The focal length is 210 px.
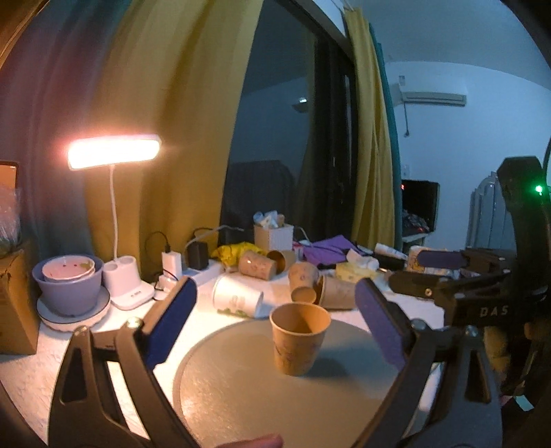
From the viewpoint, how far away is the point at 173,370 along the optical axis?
20.3 centimetres

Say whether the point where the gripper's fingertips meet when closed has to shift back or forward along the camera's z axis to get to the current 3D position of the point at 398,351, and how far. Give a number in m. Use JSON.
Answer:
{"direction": "back", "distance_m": 0.065}

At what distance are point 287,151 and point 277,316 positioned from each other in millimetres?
1017

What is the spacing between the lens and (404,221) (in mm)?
1553

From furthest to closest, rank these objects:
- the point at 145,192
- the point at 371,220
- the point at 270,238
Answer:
the point at 371,220
the point at 270,238
the point at 145,192

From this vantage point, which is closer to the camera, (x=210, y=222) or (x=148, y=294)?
(x=148, y=294)

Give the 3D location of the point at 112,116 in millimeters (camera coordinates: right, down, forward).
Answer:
(-309, -203, 278)

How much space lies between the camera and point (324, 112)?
1213mm

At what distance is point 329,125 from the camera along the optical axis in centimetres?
119.0

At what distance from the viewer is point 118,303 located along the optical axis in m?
0.308

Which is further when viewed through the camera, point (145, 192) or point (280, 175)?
point (280, 175)

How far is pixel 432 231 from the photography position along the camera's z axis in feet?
4.877

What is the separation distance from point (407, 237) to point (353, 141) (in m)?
0.722

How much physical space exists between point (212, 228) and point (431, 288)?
528 millimetres

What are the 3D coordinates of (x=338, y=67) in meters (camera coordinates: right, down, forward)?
(0.451, -1.087, 1.137)

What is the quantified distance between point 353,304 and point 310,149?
1.124 m

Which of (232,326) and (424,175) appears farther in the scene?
(424,175)

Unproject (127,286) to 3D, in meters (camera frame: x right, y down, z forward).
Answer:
(-0.308, 0.133, 0.350)

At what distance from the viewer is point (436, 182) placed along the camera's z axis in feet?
4.743

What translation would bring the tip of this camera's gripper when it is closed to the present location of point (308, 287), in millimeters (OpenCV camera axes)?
(68, 94, 270)

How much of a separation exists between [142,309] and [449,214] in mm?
2329

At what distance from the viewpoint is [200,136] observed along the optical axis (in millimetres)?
456

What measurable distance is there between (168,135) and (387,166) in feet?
3.991

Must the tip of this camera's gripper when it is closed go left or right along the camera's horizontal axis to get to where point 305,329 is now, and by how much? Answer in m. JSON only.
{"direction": "right", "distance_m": 0.044}

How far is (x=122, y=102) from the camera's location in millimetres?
281

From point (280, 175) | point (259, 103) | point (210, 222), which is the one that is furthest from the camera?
point (280, 175)

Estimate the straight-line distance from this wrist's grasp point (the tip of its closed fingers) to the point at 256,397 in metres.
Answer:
0.177
